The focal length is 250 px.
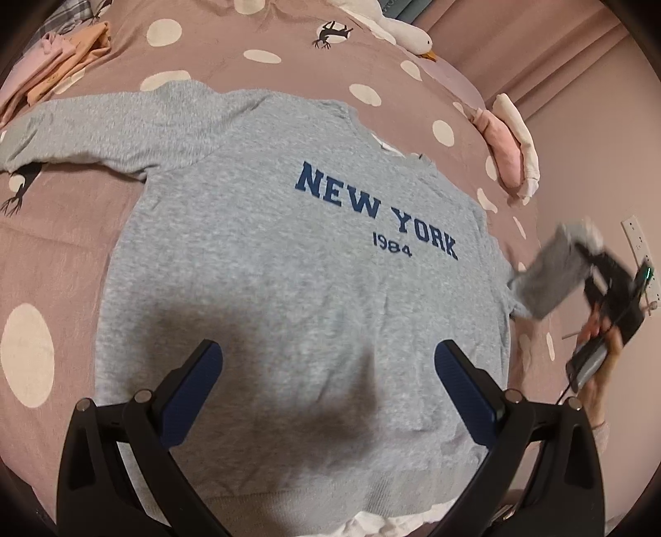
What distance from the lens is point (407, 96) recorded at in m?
0.419

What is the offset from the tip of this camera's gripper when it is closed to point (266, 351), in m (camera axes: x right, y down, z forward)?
(-0.040, 0.015, 0.018)

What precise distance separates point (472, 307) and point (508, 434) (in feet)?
0.810

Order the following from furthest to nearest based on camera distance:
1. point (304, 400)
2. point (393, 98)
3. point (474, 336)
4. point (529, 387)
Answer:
point (393, 98)
point (529, 387)
point (474, 336)
point (304, 400)

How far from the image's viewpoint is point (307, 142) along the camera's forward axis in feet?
0.810

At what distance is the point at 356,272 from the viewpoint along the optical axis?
20.0 cm

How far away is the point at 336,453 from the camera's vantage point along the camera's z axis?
12.3cm

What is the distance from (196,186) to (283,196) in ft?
0.238

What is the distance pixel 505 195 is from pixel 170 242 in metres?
0.732

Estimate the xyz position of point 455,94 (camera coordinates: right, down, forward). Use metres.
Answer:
(0.369, -0.524, 0.555)

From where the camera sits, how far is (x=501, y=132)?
46.0cm

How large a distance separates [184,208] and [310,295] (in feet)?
0.363

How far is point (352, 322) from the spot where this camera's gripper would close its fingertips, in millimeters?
46

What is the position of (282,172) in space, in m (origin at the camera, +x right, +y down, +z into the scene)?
(-0.044, -0.088, 0.212)

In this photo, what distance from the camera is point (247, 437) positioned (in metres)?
0.120

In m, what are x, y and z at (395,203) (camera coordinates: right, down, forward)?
(0.074, -0.077, 0.277)

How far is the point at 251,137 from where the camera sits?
0.690ft

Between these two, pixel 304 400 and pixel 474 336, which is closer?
pixel 304 400

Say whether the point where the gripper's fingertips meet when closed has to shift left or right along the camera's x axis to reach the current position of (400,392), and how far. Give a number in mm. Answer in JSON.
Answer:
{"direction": "right", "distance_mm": 51}

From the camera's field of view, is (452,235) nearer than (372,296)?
No

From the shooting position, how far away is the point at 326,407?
0.454 feet

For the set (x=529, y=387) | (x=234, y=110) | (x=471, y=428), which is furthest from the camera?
(x=529, y=387)

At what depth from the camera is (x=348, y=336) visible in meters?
0.167

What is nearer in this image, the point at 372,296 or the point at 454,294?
the point at 372,296

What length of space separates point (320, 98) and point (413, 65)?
0.334 m

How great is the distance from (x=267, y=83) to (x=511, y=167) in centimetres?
59.5

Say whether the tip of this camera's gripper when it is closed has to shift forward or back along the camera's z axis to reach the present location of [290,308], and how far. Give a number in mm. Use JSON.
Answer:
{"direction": "forward", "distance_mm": 33}
